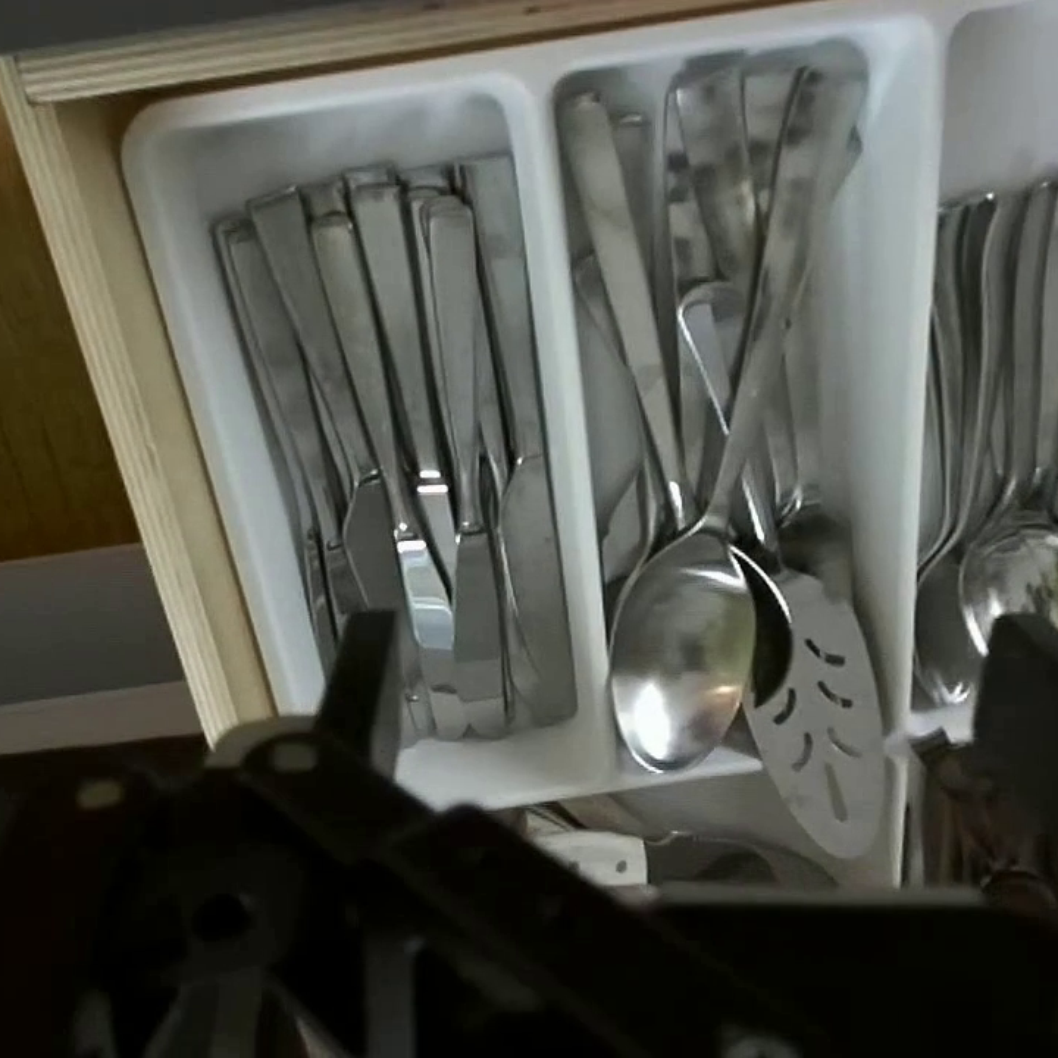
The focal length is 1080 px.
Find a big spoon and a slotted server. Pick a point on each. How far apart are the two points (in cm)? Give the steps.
Big spoon: pixel (679, 645), depth ≈ 40.2 cm
Slotted server: pixel (828, 722), depth ≈ 42.3 cm
Difference in the image plane ≈ 7.0 cm
Depth difference = 42.3 - 40.2 = 2.1 cm
Distance = sqrt(difference in the image plane^2 + depth difference^2) = sqrt(7.0^2 + 2.1^2) = 7.3 cm
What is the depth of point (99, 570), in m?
1.101
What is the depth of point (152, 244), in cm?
31.9
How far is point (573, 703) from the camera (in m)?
0.445
